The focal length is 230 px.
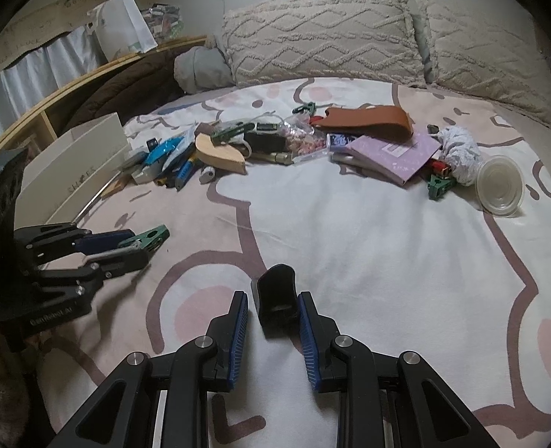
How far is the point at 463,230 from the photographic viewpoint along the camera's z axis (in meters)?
0.13

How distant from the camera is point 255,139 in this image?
23.8 centimetres

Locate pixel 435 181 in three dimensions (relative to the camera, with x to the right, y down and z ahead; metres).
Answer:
(0.142, -0.041, 0.164)

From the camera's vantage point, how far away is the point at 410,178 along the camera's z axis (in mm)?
173

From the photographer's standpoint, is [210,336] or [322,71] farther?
[322,71]

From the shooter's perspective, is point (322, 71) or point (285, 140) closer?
point (285, 140)

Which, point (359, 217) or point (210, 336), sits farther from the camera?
point (359, 217)

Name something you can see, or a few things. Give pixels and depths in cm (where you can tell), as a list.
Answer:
- small black holder (275, 300): 10.3 cm
- white box (74, 160)
- bed (344, 245): 14.0 cm

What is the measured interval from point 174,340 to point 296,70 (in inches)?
30.40

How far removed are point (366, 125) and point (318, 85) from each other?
0.815 feet

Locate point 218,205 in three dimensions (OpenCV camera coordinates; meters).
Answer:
(-0.050, -0.017, 0.197)

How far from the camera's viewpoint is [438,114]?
0.920ft

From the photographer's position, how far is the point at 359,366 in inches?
2.36

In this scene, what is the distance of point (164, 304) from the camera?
0.433 ft

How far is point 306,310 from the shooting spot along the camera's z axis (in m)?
0.10

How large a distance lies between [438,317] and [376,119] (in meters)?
0.18

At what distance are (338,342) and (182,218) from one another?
0.17m

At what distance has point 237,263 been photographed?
147 mm
